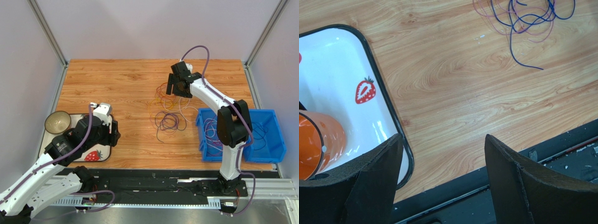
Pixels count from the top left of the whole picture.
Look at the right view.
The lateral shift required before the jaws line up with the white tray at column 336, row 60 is 16.7 cm to the left.
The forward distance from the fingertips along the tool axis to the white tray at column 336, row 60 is 17.8 cm.
